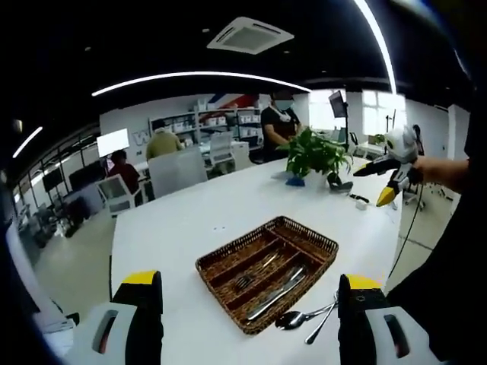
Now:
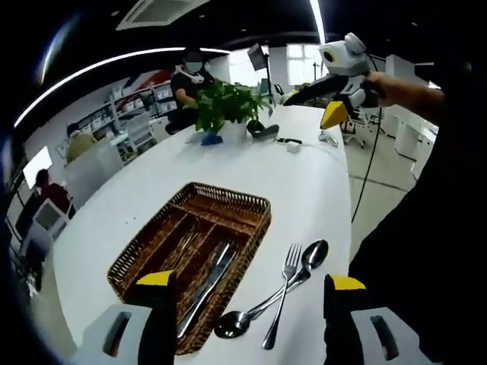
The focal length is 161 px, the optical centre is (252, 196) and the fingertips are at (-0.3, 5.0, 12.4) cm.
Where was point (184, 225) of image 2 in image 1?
[273, 246]
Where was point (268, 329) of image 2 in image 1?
[313, 329]
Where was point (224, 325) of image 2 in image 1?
[284, 319]
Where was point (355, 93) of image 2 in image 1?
[403, 181]
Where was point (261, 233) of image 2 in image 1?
[327, 265]
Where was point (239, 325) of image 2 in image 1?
[294, 322]
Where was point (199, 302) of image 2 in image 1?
[273, 300]
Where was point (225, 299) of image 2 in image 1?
[292, 302]
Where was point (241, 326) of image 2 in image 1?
[296, 323]
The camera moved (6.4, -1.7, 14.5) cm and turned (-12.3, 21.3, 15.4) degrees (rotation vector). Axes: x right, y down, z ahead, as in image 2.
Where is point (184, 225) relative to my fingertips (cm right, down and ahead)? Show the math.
Match in image 1: (273, 246)
Lens distortion: too large to triangulate
Estimated depth ≈ 34.2 cm
Right of the camera ≈ -15.6 cm
Down from the camera ≈ 6.6 cm
From the fingertips = (right, down, depth) - fingertips = (-15.6, 6.6, 34.2) - (-0.3, 5.0, 12.4) = (-15.3, 1.6, 21.8) cm
Would the fingertips close on that exact spot? no
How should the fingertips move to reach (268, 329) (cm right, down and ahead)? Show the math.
Match in image 1: (313, 329)
Lens distortion: large, but it mostly cancels out here
Corrected for the turn = (313, 329) rotated by (12.3, -21.3, -15.4) degrees = (270, 262)
Shift in y = 262 - 329 = -67 px
Pixels from centre = 262 - 196 = 66 px
Depth = (focal length * move down - pixels from centre * move ahead) / shift = (161 * (-1.7) - 66 * 14.5) / (-67) = (-273.7 - 957) / (-67) = -1230.7 / (-67) = 18.4 cm
Right of the camera ≈ 2.4 cm
Down from the camera ≈ 20.5 cm
From the fingertips = (right, down, depth) - fingertips = (2.4, 20.5, 18.4) - (-0.3, 5.0, 12.4) = (2.7, 15.5, 6.0) cm
Would the fingertips close on that exact spot? no
